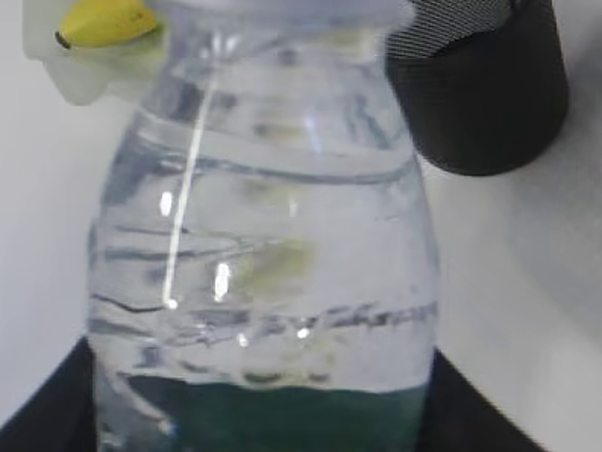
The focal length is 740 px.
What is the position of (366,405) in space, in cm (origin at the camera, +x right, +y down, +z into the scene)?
(0.8, 2.2, 9.2)

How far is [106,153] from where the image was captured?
48.6 centimetres

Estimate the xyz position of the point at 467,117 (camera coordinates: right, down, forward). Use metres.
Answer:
(0.070, -0.046, 0.319)

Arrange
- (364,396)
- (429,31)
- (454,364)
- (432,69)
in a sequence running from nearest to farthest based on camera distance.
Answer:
(364,396)
(432,69)
(454,364)
(429,31)

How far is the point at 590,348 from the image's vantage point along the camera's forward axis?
32.4cm

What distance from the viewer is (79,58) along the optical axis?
1.613 feet

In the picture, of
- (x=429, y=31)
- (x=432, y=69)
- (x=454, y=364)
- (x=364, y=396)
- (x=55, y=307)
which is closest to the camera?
(x=364, y=396)

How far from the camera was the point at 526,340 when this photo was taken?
33.6 centimetres

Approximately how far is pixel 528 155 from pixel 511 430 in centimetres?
28.5

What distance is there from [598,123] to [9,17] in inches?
18.09

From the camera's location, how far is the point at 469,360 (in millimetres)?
342

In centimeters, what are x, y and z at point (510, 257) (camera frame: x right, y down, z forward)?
(9.6, 1.4, 35.2)

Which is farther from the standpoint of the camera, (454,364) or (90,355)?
(454,364)

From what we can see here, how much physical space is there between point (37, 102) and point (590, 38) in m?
0.372

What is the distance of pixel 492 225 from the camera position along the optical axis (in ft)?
1.183

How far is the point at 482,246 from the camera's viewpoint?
0.359m

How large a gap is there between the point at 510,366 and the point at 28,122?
0.376 m

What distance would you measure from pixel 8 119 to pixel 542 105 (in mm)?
385

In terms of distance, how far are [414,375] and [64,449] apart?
46 mm

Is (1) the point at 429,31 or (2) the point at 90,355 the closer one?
(2) the point at 90,355

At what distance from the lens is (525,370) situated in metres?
0.331

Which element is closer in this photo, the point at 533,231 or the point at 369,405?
the point at 369,405

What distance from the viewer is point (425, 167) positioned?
0.388 metres
